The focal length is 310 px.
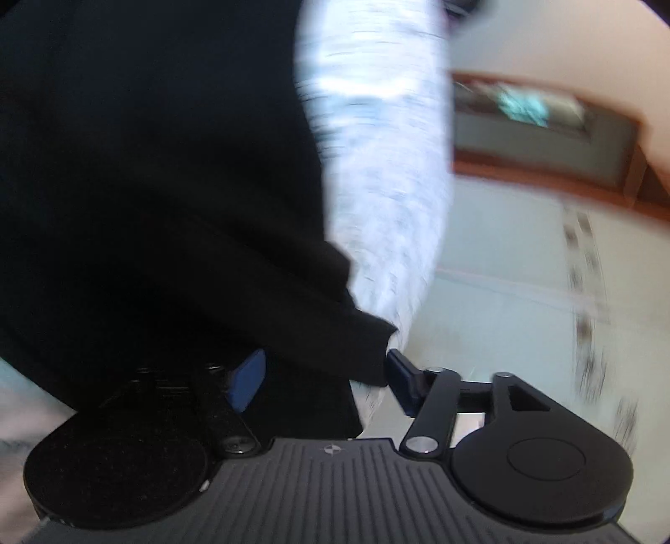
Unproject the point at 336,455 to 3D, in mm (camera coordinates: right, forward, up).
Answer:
(2, 58, -37)

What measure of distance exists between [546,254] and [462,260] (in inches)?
15.15

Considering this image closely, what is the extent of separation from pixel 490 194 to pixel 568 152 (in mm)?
2435

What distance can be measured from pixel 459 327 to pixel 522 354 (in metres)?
0.228

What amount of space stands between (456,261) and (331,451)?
3.727 feet

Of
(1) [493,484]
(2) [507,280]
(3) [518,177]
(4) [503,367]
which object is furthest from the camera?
(3) [518,177]

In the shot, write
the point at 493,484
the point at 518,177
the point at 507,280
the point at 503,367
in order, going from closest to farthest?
the point at 493,484 < the point at 503,367 < the point at 507,280 < the point at 518,177

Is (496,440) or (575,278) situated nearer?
(496,440)

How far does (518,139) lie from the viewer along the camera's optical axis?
2923 millimetres

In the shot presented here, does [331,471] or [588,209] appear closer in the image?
[331,471]

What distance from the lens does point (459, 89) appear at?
10.429ft

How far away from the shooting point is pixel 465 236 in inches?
46.07

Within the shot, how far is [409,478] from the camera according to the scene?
51 mm

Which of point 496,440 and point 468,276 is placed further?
point 468,276

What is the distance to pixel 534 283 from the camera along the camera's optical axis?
3.149 feet

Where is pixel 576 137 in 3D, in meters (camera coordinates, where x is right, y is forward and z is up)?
(2.893, 2.485, 1.658)

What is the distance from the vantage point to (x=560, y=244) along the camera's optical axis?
1.049 m

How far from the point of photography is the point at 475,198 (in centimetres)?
132.3

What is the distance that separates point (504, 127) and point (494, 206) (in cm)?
272.5

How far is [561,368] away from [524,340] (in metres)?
0.164

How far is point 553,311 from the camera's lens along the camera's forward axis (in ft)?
2.840

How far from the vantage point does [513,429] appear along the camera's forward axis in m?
0.059

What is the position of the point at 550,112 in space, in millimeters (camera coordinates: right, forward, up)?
(2578, 2558, 1950)
